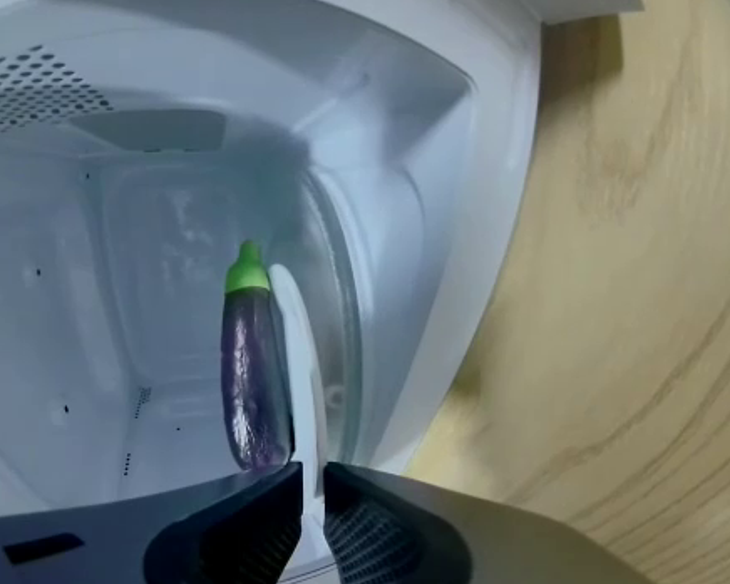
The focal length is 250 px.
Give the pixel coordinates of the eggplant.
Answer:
(251, 379)

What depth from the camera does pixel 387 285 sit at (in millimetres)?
87

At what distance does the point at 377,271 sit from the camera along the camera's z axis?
9.0cm

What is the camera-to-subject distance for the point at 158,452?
0.591ft

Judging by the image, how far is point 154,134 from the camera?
0.11 meters

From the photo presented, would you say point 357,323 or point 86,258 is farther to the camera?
point 86,258

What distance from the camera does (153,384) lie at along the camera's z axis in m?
0.24

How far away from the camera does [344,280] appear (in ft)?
0.32

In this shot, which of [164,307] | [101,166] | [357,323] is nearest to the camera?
[357,323]

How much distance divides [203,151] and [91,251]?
14.9 centimetres

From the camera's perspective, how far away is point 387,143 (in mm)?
85

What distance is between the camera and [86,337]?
6.02 inches

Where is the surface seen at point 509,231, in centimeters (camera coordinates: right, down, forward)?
(4.6, -2.0, 7.8)

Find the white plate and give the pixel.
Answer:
(290, 348)

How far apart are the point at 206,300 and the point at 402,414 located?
0.25m

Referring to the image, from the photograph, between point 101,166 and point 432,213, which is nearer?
point 432,213

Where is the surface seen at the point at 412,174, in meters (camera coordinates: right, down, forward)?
(0.015, -0.036, 0.077)

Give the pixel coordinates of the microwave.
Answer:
(22, 295)

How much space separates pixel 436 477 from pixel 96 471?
0.945ft

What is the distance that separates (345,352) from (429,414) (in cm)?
4.4
